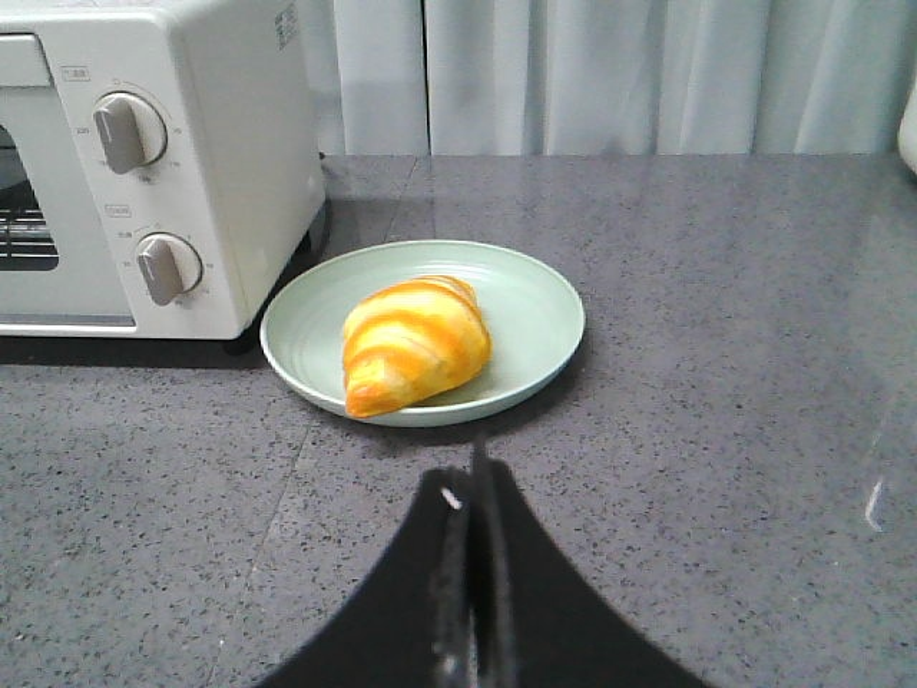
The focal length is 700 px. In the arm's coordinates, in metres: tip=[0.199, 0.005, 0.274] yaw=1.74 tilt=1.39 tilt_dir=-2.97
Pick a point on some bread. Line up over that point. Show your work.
Bread: pixel (416, 343)
Spot straight below the gripper: below the image
Error right in the image ≈ -0.029 m
Error up in the image ≈ 0.218 m
Image right, in the arm's axes = (cos(yaw), sin(yaw)) = (cos(1.74), sin(1.74)) = (-0.168, 0.986)
Image up, in the arm's axes = (-sin(yaw), cos(yaw)) = (-0.986, -0.168)
Move = error right * image right + error up * image up = -0.029 * (-0.168, 0.986) + 0.218 * (-0.986, -0.168) = (-0.210, -0.065) m
Goal = tip + move = (0.199, 0.005) + (-0.210, -0.065) = (-0.011, -0.060) m
Distance to move = sqrt((-0.210)^2 + (-0.065)^2) = 0.220 m
Lined up already (within 0.02 m)? 0.220 >= 0.02, so no
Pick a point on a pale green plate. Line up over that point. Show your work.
Pale green plate: pixel (538, 307)
Spot straight below the gripper: below the image
Error right in the image ≈ 0.043 m
Error up in the image ≈ 0.317 m
Image right, in the arm's axes = (cos(yaw), sin(yaw)) = (cos(1.74), sin(1.74)) = (-0.168, 0.986)
Image up, in the arm's axes = (-sin(yaw), cos(yaw)) = (-0.986, -0.168)
Move = error right * image right + error up * image up = 0.043 * (-0.168, 0.986) + 0.317 * (-0.986, -0.168) = (-0.320, -0.011) m
Goal = tip + move = (0.199, 0.005) + (-0.320, -0.011) = (-0.121, -0.006) m
Distance to move = sqrt((-0.320)^2 + (-0.011)^2) = 0.320 m
Lined up already (within 0.02 m)? 0.320 >= 0.02, so no
